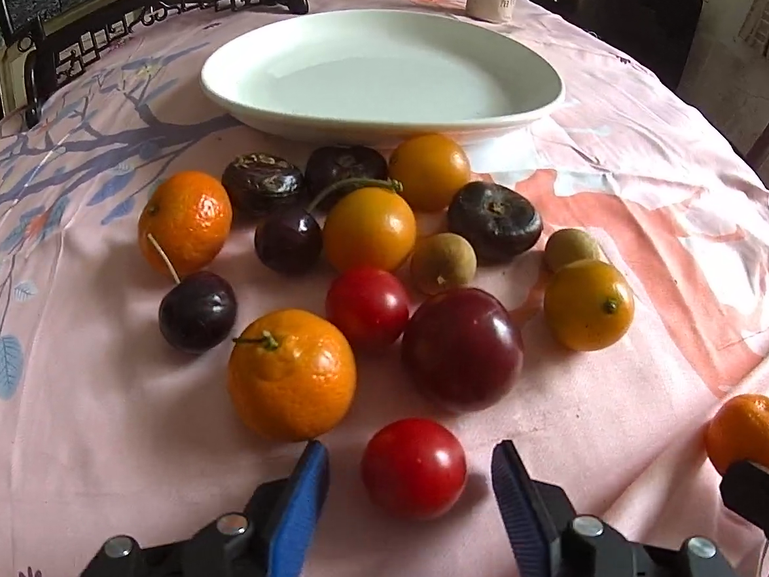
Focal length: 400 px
Q1. From the wrist camera view, can you tell which is longer in reality, the dark plum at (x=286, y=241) or the orange at (x=290, y=369)?
A1. orange

Q2. Quick check: is the red fruit at (x=414, y=463) less than 1.8 centimetres wide? (yes/no)
A2. No.

Q3. On the screen, to get to the dark plum, which vertical direction does the red fruit at (x=414, y=463) need to take?
A3. up

Q4. If the robot picked up the red fruit at (x=414, y=463), which horizontal direction would it need to carry it to reach the orange at (x=290, y=369)?
A4. left

Q5. Given the orange at (x=290, y=369), is the red fruit at (x=414, y=463) down or up from it in the picture?
A5. down

Q6. To get to the white plate at (x=345, y=76), which way along the depth axis does the dark plum move, closer to the camera or farther from it?
A6. farther

Q7. To be at the white plate at (x=345, y=76), must the red fruit at (x=414, y=463) go farther from the camera or closer to it?
A7. farther

